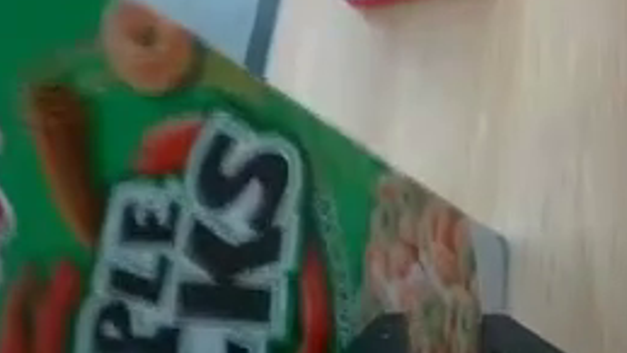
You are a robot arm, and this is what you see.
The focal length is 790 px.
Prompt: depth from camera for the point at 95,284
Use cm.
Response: 7.4 centimetres

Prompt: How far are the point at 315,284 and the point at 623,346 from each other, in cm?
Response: 6.4 centimetres

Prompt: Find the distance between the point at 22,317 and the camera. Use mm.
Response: 69 millimetres

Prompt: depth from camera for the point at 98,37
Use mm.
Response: 77 millimetres

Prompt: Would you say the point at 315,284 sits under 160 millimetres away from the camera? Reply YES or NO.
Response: YES

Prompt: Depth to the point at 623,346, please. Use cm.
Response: 13.0 centimetres

